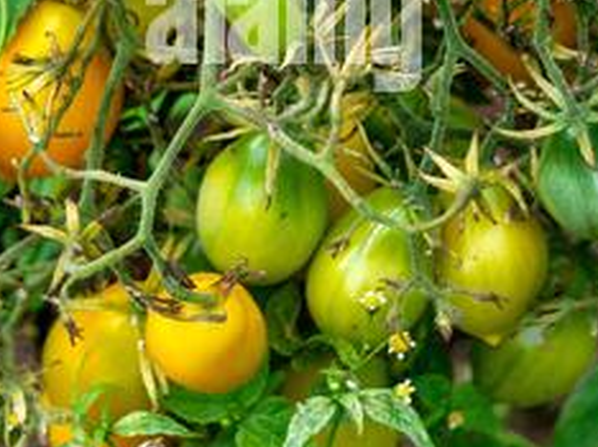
Q: What does the green tomato at (x=261, y=210) measure across?
(a) 4.0 centimetres
(b) 7.8 centimetres
(c) 2.1 centimetres
(d) 15.3 centimetres
A: a
Q: How far from the camera would you say the green tomato at (x=261, y=210) is?
(a) 54.4 centimetres
(b) 94.5 centimetres
A: b
